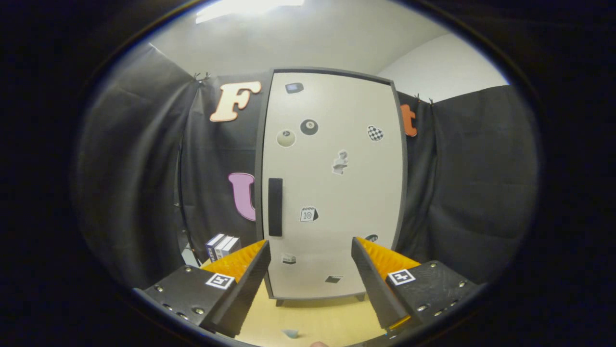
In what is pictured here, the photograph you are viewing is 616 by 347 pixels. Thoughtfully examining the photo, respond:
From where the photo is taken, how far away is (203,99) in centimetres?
70.8

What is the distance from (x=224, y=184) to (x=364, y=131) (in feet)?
2.40

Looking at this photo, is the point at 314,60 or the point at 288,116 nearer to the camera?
the point at 288,116

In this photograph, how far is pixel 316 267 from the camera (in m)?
0.36

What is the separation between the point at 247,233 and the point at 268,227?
0.54 metres

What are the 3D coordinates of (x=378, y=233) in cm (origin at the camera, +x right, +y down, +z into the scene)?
(17.6, 16.0, 36.7)

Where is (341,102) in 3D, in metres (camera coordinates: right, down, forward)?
(0.075, -0.223, 0.352)

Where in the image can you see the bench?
[317, 321]

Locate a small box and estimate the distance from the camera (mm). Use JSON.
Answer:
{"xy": [222, 245], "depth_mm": 530}

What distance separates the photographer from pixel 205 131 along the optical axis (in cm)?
72.4

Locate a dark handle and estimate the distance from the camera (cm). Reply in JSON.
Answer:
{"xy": [275, 207], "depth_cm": 32.8}

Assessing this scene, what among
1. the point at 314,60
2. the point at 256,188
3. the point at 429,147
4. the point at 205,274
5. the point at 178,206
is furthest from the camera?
the point at 314,60

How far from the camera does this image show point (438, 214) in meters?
0.88

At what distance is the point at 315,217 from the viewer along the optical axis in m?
0.35

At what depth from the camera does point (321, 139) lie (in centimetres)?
34.7

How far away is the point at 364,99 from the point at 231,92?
0.82 meters

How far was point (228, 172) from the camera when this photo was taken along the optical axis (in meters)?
0.75

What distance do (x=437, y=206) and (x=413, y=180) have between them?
345 mm

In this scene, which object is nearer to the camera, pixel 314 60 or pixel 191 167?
pixel 191 167

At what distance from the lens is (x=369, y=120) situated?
1.168 feet

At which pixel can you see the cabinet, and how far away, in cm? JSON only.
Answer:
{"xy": [332, 183], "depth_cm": 35.2}
